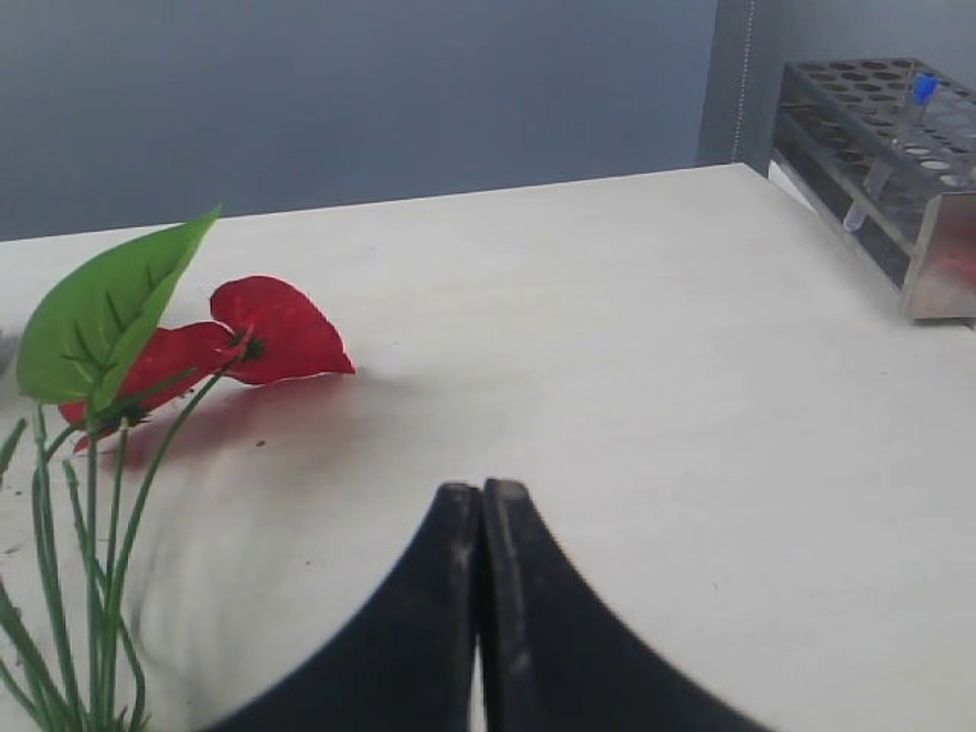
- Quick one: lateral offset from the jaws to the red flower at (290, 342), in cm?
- The left/right displacement of the red flower at (290, 342) relative to the tool tip is 10.5 cm to the left.
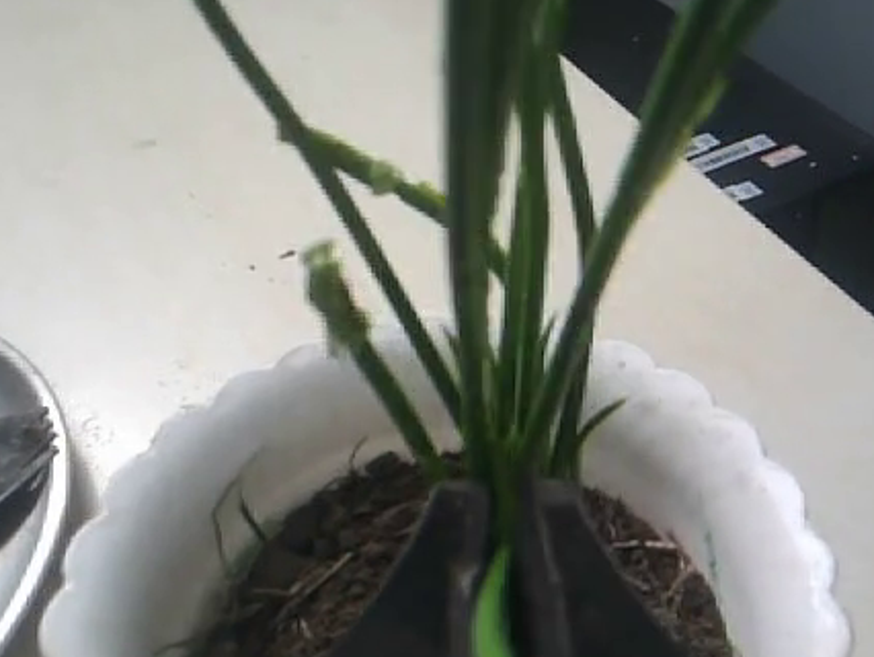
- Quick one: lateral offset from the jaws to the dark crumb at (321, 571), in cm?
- The left/right displacement of the dark crumb at (321, 571) relative to the tool tip is 3.2 cm to the left.
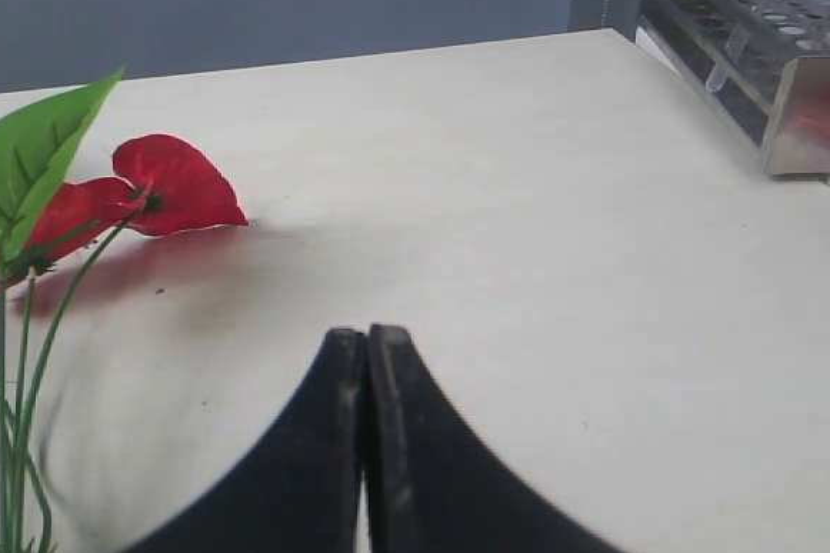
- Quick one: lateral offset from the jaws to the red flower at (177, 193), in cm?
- The left/right displacement of the red flower at (177, 193) relative to the tool tip is 10.8 cm to the left.
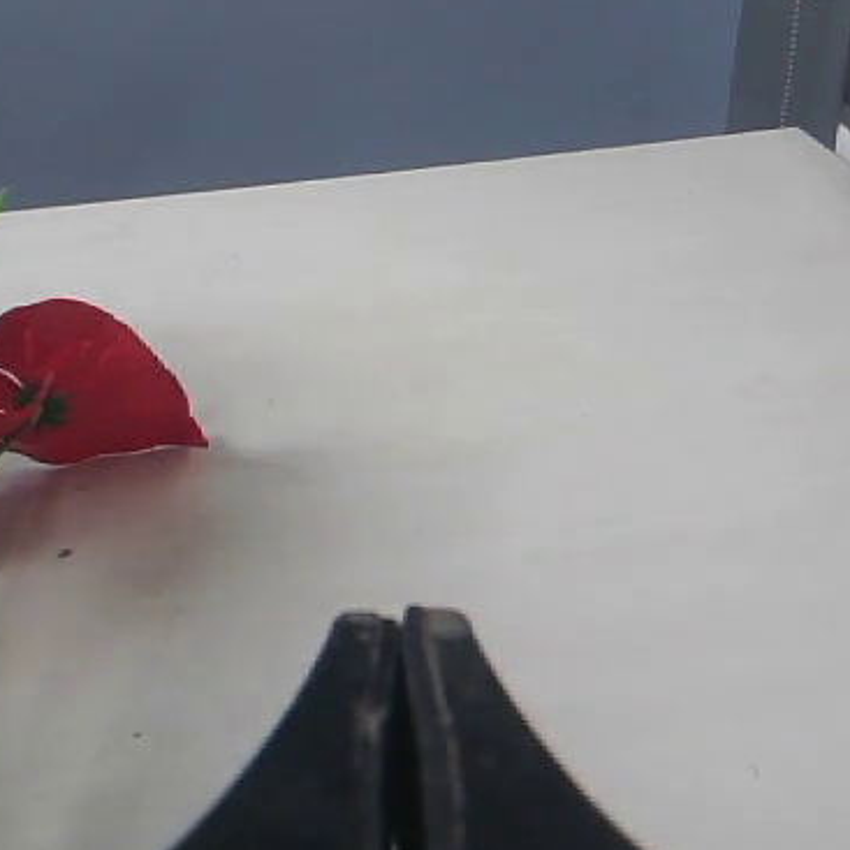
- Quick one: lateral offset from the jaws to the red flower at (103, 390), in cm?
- The left/right displacement of the red flower at (103, 390) relative to the tool tip is 10.6 cm to the left.
